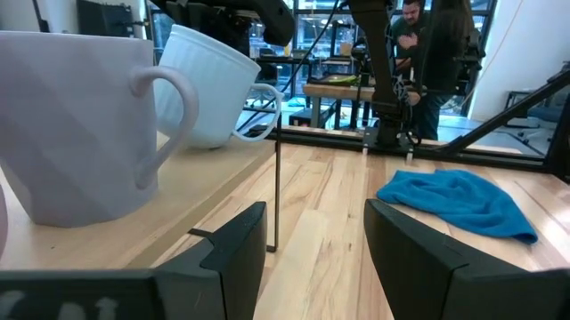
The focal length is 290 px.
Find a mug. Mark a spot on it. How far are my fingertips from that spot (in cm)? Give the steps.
Where the fingertips would meet: at (314, 213), depth ≈ 11.0 cm
Mug: at (82, 160), depth ≈ 14.6 cm
Ahead = object depth - fingertip depth = 14.6 - 11.0 = 3.6 cm
Right of the fingertips ≈ -11.5 cm
Down from the fingertips ≈ -2.1 cm
Distance = sqrt(ahead^2 + right^2 + down^2) = sqrt(3.6^2 + (-11.5)^2 + (-2.1)^2) = 12.2 cm
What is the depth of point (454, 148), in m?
0.705
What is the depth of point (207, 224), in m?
0.425
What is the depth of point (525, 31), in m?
3.657
